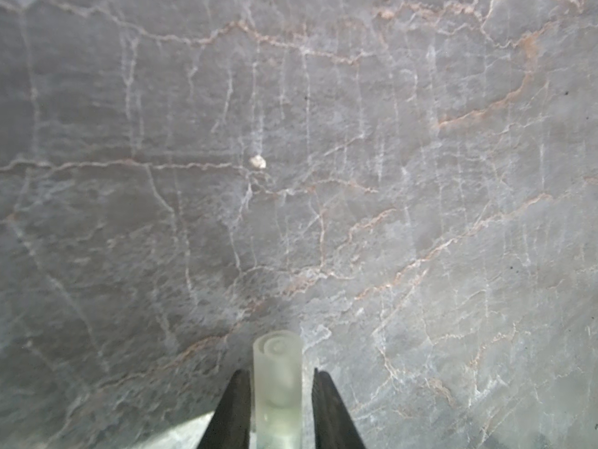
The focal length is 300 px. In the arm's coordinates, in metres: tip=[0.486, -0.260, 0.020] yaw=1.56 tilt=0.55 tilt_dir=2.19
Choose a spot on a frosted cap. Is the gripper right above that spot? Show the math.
Frosted cap: at (277, 395)
Going straight down, the gripper lands at: (273, 382)
Offset right in the picture ≈ 0.000 m
Offset up in the picture ≈ -0.003 m
Picture right, in the arm's axes = (cos(yaw), sin(yaw)) = (cos(1.56), sin(1.56)) = (0.011, 1.000)
Picture up, in the arm's axes = (-sin(yaw), cos(yaw)) = (-1.000, 0.011)
Move = offset right * picture right + offset up * picture up = 0.000 * (0.011, 1.000) + (-0.003) * (-1.000, 0.011) = (0.003, 0.000) m
Goal = tip + move = (0.486, -0.260) + (0.003, 0.000) = (0.489, -0.260) m
Length of the move = sqrt(0.003^2 + 0.000^2) = 0.003 m
Lined up (within 0.02 m)? 0.003 < 0.02, so yes
